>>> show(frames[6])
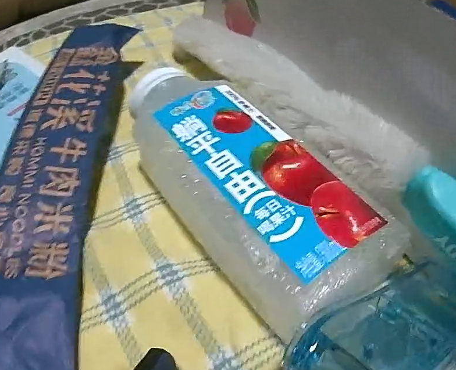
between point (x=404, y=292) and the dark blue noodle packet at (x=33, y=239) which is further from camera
the dark blue noodle packet at (x=33, y=239)
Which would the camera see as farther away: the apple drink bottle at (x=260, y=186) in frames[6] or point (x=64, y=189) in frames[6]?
point (x=64, y=189) in frames[6]
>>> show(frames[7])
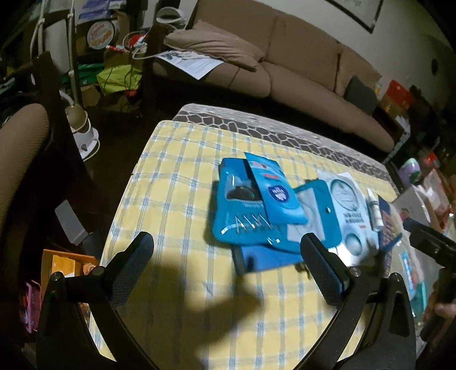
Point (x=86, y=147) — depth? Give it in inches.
26.5 in
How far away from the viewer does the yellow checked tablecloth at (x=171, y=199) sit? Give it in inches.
8.6 in
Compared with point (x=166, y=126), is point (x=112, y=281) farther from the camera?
no
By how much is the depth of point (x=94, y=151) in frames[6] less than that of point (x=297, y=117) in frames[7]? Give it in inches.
27.5 in
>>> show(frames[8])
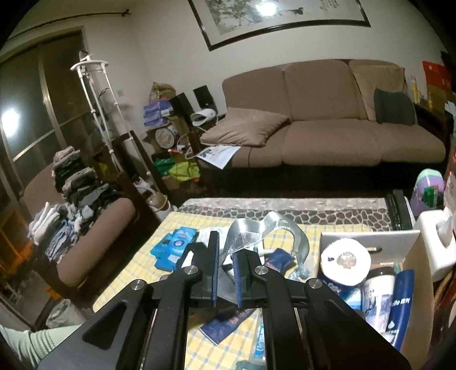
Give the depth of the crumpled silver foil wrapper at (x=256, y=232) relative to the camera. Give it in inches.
5.9 in
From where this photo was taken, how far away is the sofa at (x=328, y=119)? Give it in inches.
44.7 in
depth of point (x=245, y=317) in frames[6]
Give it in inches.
5.4 in
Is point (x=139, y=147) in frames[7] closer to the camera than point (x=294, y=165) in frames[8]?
yes
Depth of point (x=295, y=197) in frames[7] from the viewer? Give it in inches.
9.1 in
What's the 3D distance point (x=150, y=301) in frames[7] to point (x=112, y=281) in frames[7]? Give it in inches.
4.5 in
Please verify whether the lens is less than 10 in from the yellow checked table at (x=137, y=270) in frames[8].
no
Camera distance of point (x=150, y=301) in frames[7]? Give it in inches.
5.4 in
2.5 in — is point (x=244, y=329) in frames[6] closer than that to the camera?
no
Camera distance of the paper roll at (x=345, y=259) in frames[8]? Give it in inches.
9.4 in
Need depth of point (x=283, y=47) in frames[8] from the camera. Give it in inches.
44.7 in
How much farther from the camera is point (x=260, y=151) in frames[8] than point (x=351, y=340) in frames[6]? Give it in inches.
37.2 in
